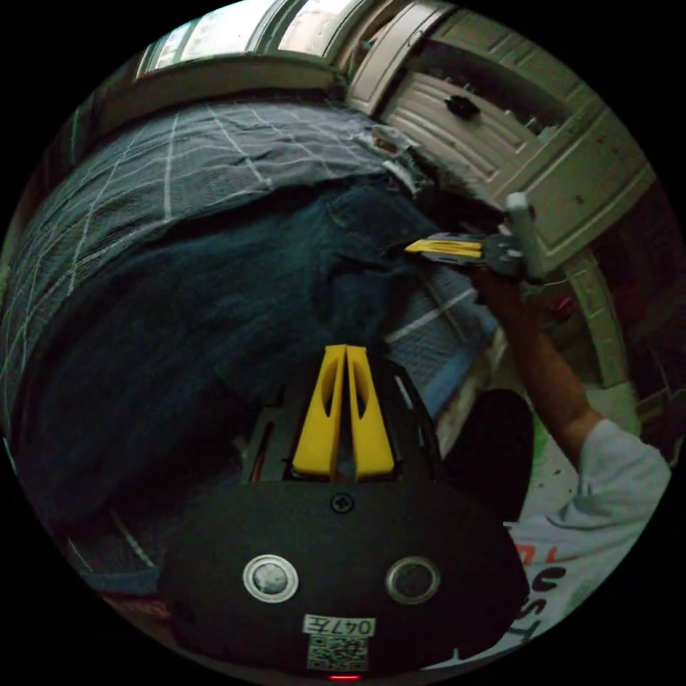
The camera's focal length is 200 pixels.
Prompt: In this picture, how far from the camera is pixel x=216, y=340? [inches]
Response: Maybe 9.1 in.

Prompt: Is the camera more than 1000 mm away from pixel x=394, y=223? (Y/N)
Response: N

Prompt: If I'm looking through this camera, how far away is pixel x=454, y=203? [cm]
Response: Estimated at 54.9 cm.

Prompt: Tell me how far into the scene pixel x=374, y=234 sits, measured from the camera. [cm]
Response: It's roughly 44.6 cm from the lens.

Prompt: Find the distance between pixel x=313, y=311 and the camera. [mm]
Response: Roughly 317 mm.

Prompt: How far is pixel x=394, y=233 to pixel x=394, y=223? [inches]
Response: Approximately 1.7 in.

